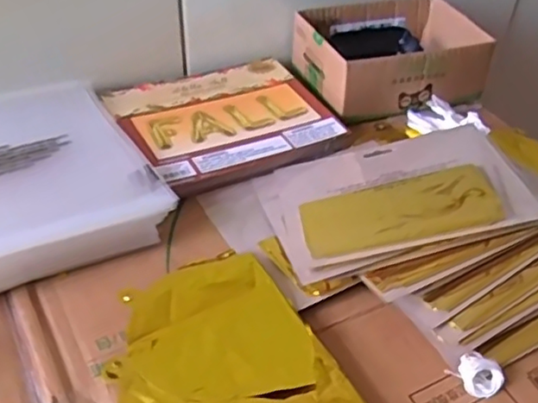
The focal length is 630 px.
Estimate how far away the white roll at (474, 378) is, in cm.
43.9
